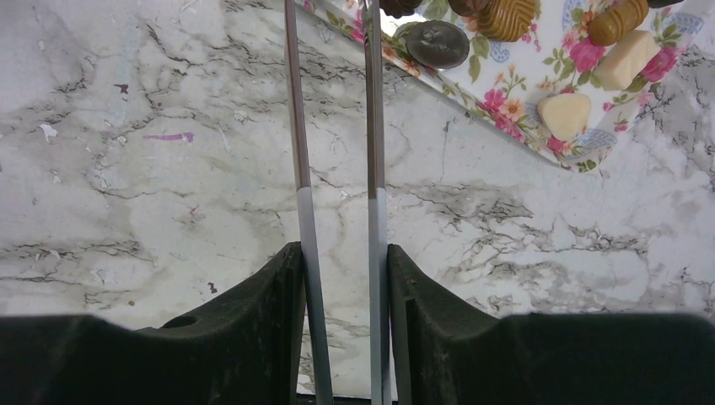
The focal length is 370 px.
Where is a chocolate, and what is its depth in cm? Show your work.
Pixel: (435, 41)
Opposite edges: (407, 35), (468, 53)
Size in the image = sqrt((468 - 407)^2 + (53 - 35)^2) = 64 px
True size ≈ 3.6 cm
Depth = focal length * true size / size in the image = 370 * 3.6 / 64 = 20.8 cm
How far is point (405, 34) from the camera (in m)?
0.214
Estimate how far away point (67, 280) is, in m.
0.230
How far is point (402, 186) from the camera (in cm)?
25.6
